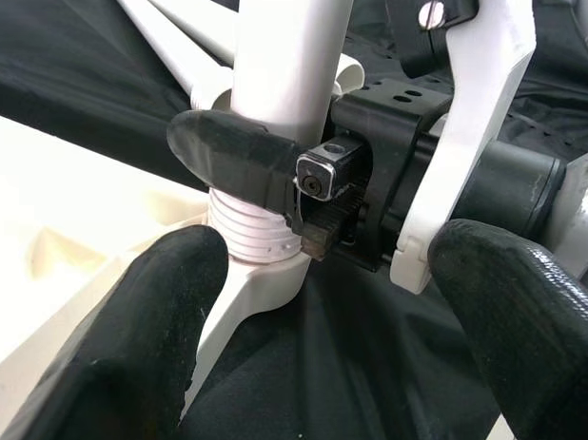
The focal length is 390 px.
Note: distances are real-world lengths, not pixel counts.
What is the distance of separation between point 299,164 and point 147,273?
2.04 inches

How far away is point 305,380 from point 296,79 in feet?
0.379

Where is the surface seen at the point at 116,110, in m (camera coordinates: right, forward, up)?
(-0.149, 0.326, 0.092)

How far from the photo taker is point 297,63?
12.1 cm

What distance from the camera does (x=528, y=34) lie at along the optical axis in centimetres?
8.8

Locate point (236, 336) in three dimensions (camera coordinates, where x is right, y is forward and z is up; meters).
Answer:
(-0.025, 0.171, -0.051)

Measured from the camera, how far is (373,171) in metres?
0.112

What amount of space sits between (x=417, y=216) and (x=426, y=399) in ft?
0.353

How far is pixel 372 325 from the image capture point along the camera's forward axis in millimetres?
187

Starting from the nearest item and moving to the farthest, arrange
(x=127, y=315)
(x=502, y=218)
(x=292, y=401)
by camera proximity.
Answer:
(x=127, y=315)
(x=502, y=218)
(x=292, y=401)

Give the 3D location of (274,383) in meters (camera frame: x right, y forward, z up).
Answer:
(-0.008, 0.155, -0.065)

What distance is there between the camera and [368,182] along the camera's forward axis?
119 mm

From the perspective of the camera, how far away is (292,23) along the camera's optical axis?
115 mm

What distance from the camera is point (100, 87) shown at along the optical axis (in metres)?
0.351

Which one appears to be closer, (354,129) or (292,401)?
(354,129)

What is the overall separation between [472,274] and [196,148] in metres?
0.095

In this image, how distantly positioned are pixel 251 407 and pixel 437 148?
114 mm

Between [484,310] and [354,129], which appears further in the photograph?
[354,129]

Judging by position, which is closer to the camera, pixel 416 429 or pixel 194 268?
pixel 194 268

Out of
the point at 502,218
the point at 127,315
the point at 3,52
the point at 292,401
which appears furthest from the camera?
the point at 3,52

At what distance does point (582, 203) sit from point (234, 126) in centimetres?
10.0

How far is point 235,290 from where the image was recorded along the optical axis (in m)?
0.158

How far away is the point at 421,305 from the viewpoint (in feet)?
0.670
